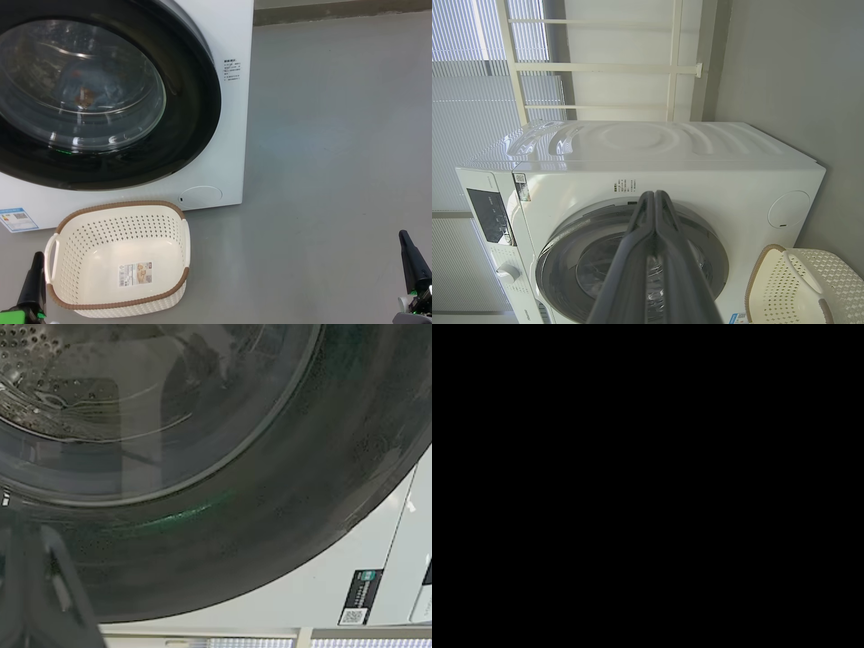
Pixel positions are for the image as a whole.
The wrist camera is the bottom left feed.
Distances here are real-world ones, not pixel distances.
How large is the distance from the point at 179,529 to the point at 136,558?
3.8 centimetres

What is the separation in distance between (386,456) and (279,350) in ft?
0.303

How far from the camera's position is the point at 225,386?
39.7 cm

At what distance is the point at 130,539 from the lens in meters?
0.400

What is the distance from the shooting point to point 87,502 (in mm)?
394

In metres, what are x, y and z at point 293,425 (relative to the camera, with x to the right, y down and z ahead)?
(0.047, -0.039, 0.382)

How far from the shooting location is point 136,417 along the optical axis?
1.339 feet

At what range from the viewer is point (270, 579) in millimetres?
421

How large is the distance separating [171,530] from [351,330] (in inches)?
6.85

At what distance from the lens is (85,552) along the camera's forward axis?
1.304 feet

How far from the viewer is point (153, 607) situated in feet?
1.353

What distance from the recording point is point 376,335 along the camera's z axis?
355 mm

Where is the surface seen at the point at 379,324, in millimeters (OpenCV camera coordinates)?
(92, -95, 352)
